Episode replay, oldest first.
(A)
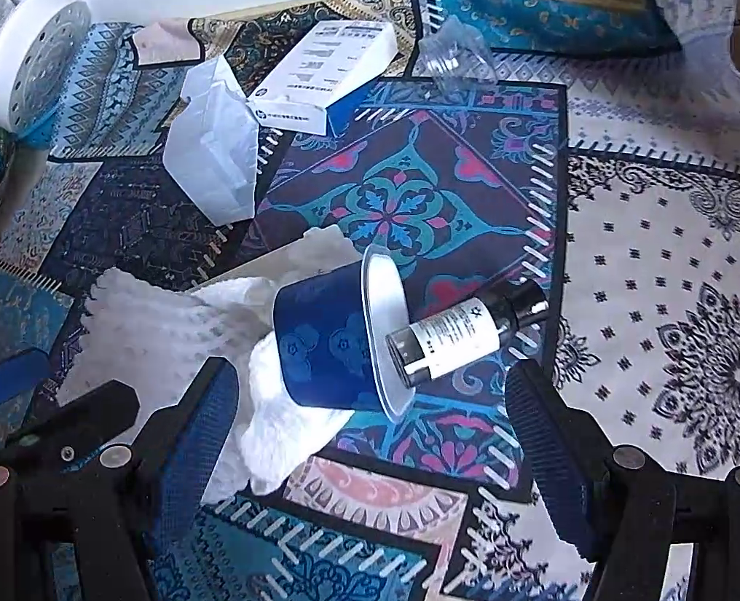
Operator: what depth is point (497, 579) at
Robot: about 0.158 m
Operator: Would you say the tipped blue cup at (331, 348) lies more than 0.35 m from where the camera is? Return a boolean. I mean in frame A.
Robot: false
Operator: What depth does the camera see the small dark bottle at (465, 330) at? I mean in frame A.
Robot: about 0.184 m
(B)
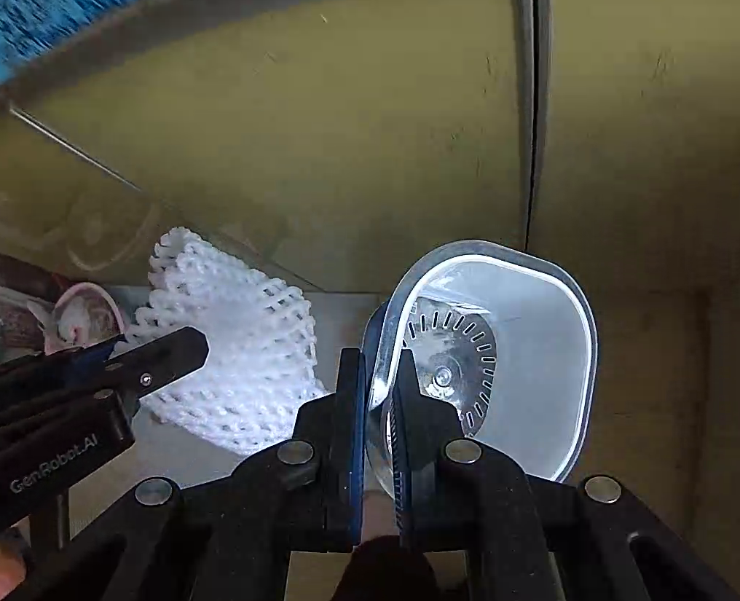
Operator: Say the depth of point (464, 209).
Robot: about 0.342 m
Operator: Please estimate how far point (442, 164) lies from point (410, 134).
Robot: about 0.041 m
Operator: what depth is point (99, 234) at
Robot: about 0.497 m
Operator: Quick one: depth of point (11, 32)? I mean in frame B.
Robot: about 0.107 m
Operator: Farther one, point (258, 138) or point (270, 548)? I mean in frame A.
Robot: point (258, 138)
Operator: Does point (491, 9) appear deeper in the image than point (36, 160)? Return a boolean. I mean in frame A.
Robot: false
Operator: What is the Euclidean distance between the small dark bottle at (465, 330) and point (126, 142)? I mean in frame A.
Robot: about 0.367 m
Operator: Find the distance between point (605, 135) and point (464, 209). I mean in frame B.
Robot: about 0.146 m
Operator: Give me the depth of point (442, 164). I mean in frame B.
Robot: about 0.268 m
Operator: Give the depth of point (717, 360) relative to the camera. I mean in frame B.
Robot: about 0.539 m
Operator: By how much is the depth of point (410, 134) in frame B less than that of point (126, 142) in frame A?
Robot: 0.133 m
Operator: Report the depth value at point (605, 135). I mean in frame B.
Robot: about 0.207 m
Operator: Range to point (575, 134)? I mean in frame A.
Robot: about 0.249 m
